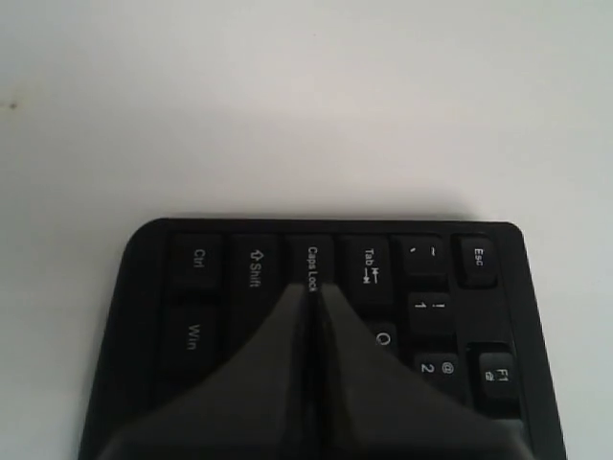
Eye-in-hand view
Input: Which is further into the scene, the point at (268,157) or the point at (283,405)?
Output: the point at (268,157)
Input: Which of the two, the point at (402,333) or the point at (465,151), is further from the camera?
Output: the point at (465,151)
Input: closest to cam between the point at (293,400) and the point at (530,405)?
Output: the point at (293,400)
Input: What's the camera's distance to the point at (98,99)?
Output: 7.5 inches
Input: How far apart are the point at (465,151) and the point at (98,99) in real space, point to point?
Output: 6.0 inches
